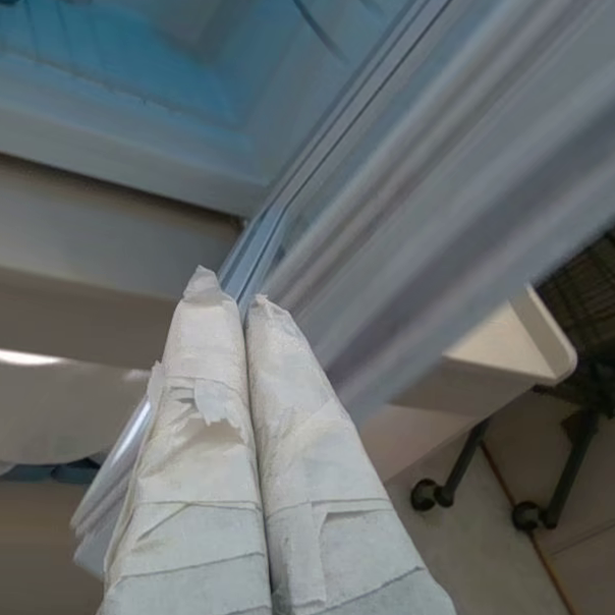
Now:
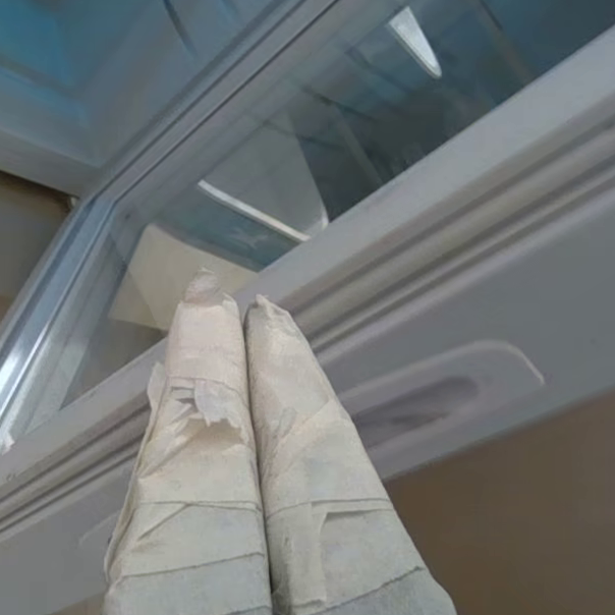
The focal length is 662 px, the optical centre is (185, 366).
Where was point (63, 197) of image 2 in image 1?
[237, 220]
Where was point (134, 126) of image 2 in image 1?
[295, 140]
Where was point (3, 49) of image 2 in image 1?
[172, 97]
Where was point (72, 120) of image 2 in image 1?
[237, 148]
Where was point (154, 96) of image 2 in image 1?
[311, 108]
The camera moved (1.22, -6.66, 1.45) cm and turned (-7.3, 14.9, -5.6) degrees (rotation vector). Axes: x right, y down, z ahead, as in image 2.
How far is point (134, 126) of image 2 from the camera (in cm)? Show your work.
In image 1: (295, 140)
Lens distortion: small
Without the rotation = (295, 140) rotated by (7.3, -14.9, 5.6) degrees = (150, 49)
Shift in y = 49 - 126 = -77 px
Pixels from centre = 49 - 366 = -317 px
Depth = (focal length * move down - pixels from centre * move ahead) / shift = (662 * (-6.66) - (-317) * 1.45) / (-77) = (-4408.92 - (-459.65)) / (-77) = -3949.27 / (-77) = 51.3 cm
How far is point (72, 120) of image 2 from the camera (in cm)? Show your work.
In image 1: (237, 148)
Lens distortion: small
Without the rotation = (237, 148) rotated by (7.3, -14.9, 5.6) degrees = (89, 45)
Shift in y = 45 - 120 = -75 px
Pixels from centre = 45 - 366 = -321 px
Depth = (focal length * move down - pixels from centre * move ahead) / shift = (662 * (-6.66) - (-321) * 1.45) / (-75) = (-4408.92 - (-465.45)) / (-75) = -3943.47 / (-75) = 52.6 cm
